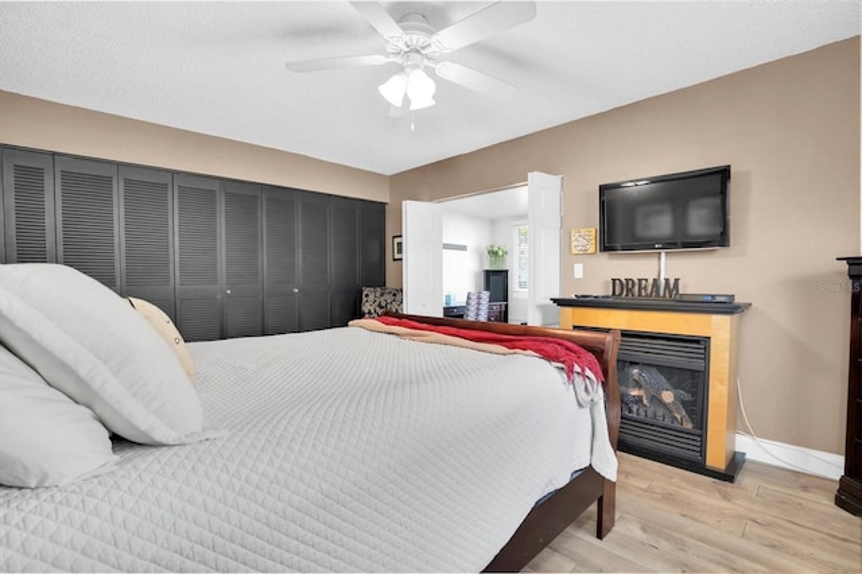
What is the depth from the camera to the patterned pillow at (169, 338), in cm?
148.7
